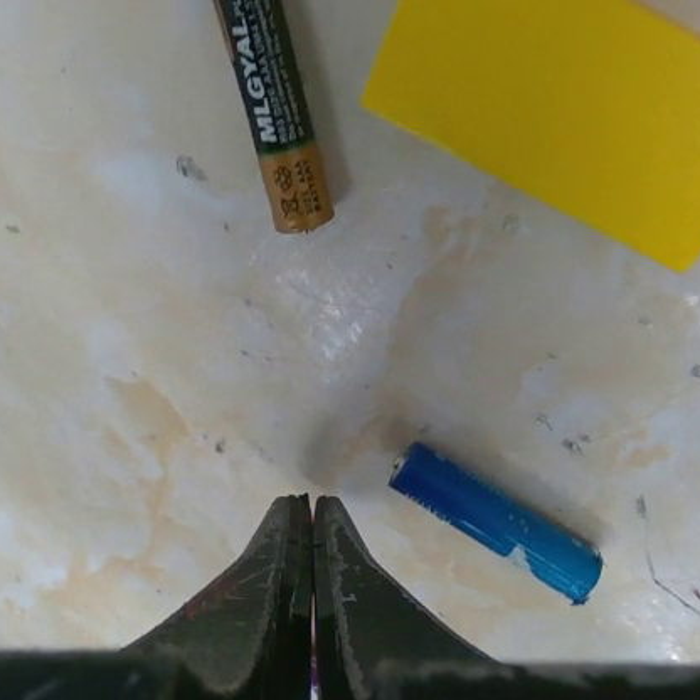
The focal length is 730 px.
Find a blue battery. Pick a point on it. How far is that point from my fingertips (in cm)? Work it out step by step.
Where the fingertips would meet: pixel (310, 509), depth ≈ 14.9 cm
Blue battery: pixel (505, 525), depth ≈ 13.8 cm
Ahead = object depth - fingertip depth = 13.8 - 14.9 = -1.1 cm
Right of the fingertips ≈ 3.7 cm
Down from the fingertips ≈ 0.2 cm
Straight-line distance = sqrt(ahead^2 + right^2 + down^2) = sqrt((-1.1)^2 + 3.7^2 + 0.2^2) = 3.9 cm
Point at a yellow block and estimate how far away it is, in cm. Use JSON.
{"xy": [569, 91], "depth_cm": 8.9}
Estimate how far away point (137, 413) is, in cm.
16.2
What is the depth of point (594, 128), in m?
0.090
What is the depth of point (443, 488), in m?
0.138
